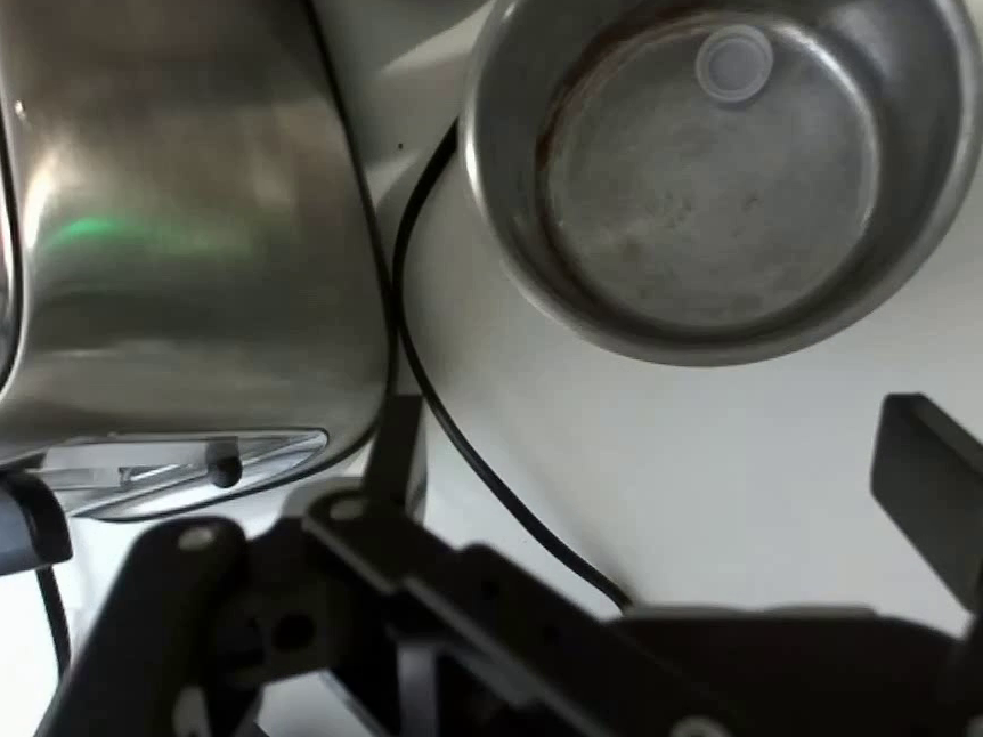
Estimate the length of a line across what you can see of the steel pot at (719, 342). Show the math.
True size ≈ 15.0 cm
Opposite edges: (465, 141), (980, 141)
Size in the image = 980 - 465 = 515 px
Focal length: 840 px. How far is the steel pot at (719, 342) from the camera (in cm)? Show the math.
Depth = focal length × true size / size in the image = 840 × 15.0 / 515 = 24.5 cm
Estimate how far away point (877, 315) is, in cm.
30.8
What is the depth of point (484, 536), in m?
0.344
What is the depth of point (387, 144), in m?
0.369
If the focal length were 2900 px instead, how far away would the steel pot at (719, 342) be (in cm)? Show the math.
Depth = focal length × true size / size in the image = 2900 × 15.0 / 515 = 84.5 cm
